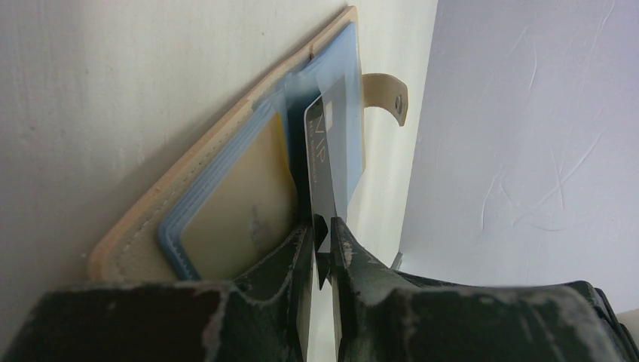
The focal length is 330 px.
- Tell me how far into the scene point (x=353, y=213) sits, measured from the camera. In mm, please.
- 239 mm.
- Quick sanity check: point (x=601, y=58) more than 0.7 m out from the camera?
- No.
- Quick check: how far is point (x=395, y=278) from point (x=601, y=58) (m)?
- 0.587 m.
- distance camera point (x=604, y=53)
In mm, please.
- 468 mm.
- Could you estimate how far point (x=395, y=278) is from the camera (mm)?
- 78 mm.
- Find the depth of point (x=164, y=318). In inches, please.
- 1.2 in.
